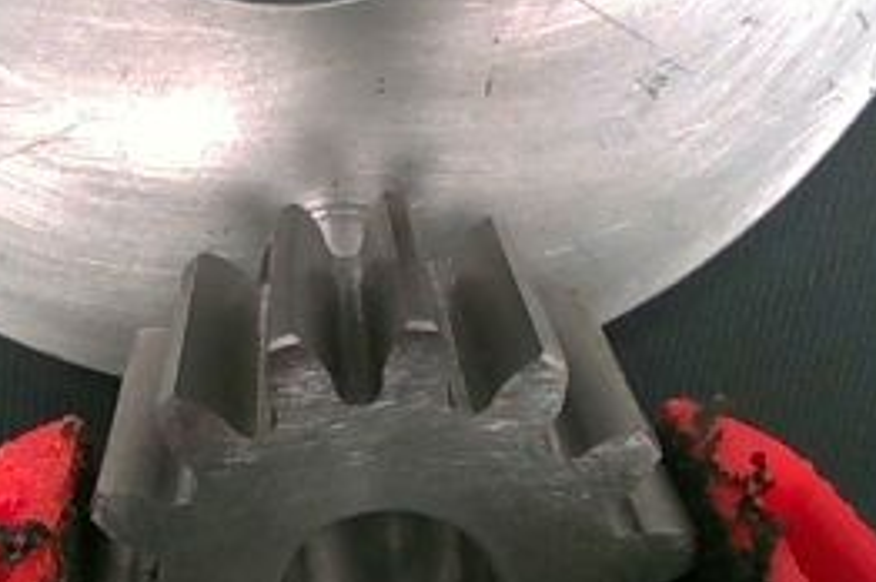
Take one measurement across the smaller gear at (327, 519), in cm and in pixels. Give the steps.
Actual size ≈ 3.7 cm
Edges: (99, 499), (688, 552)
Size in pixels = √((688 - 99)² + (552 - 499)²) = 591 px
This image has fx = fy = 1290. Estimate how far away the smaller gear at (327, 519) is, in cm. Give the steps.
Distance from the camera = focal length × actual size / size in pixels = 1290 × 3.7 / 591 = 8.1 cm
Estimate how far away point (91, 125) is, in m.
0.131
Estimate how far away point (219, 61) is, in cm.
12.9
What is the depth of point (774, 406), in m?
0.146
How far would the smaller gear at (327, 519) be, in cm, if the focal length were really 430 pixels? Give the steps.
Distance from the camera = focal length × actual size / size in pixels = 430 × 3.7 / 591 = 2.7 cm
